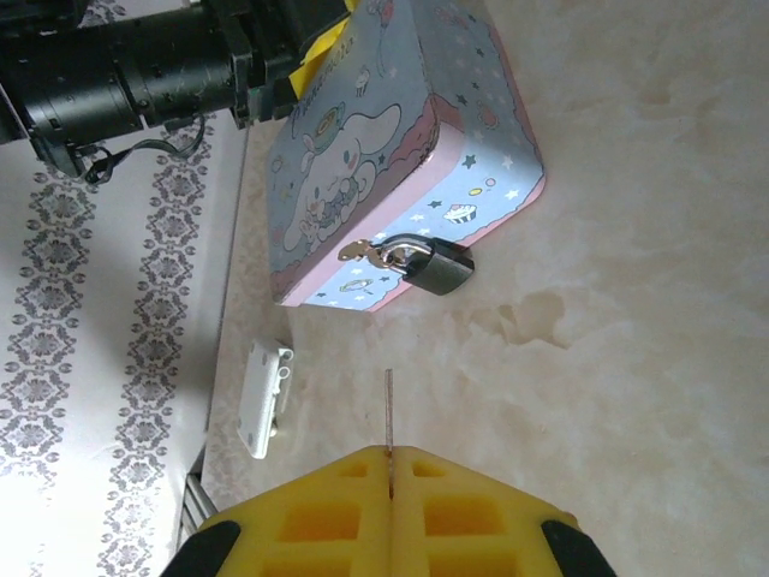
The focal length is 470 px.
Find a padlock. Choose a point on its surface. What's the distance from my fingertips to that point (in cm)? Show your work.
Where the fingertips would meet: at (387, 472), depth: about 9.3 cm
Padlock: at (436, 267), depth: about 25.6 cm
Forward = object depth - fingertip depth = 25.6 - 9.3 = 16.3 cm
Right of the fingertips: about 2.7 cm
Down from the fingertips: about -4.9 cm
Total distance = sqrt(forward^2 + right^2 + down^2) = sqrt(16.3^2 + 2.7^2 + (-4.9)^2) = 17.2 cm
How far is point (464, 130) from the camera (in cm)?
19.6
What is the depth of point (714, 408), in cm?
16.5
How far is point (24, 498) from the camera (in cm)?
59.6
